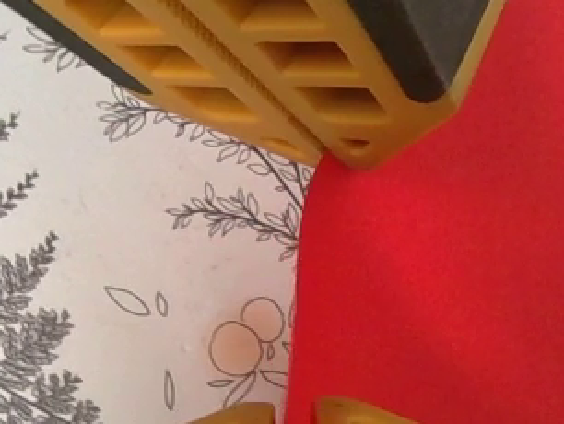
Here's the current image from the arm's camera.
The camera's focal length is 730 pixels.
Prompt: Not the pixel distance, the real one: how far is pixel [526, 185] from pixel [389, 2] in mm?
Response: 89 millimetres

Prompt: Can you tell how far pixel [105, 198] is from the camera in mm?
Response: 142 millimetres

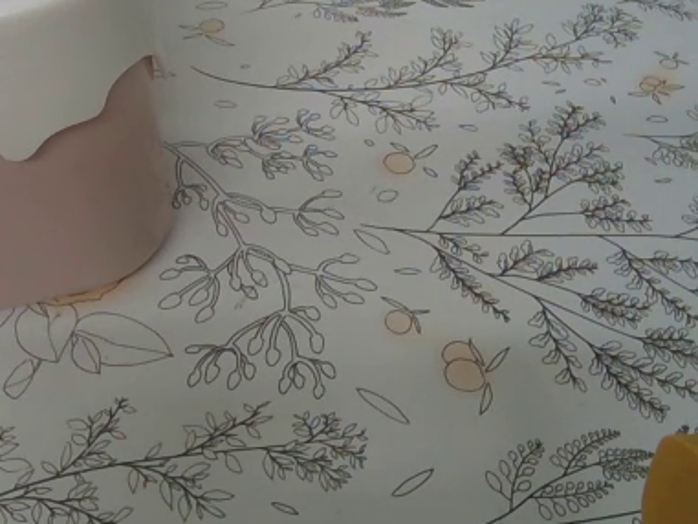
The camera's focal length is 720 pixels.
Prompt: Not the pixel distance, the real one: how far is pixel [643, 338] from pixel [550, 204] in mm?
Response: 46 millimetres

Prompt: Can you tell how far pixel [669, 407] is from the camera in mm?
Response: 178 millimetres

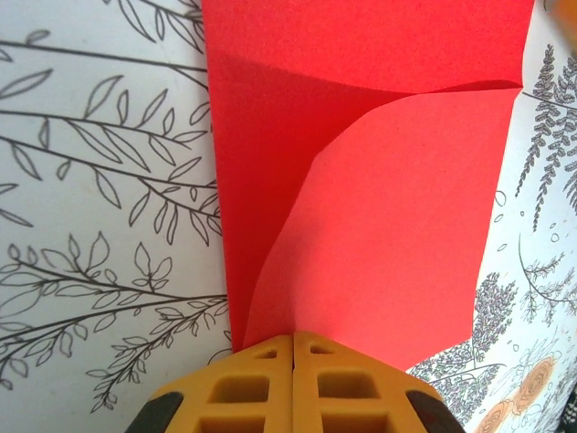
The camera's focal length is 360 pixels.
Prompt: Not the pixel distance, the real one: how far is pixel [488, 258] from pixel [390, 316] in mm?
Response: 51 millimetres

Prompt: Can you tell how far pixel [390, 316] is from the camera in mm?
Response: 112 millimetres

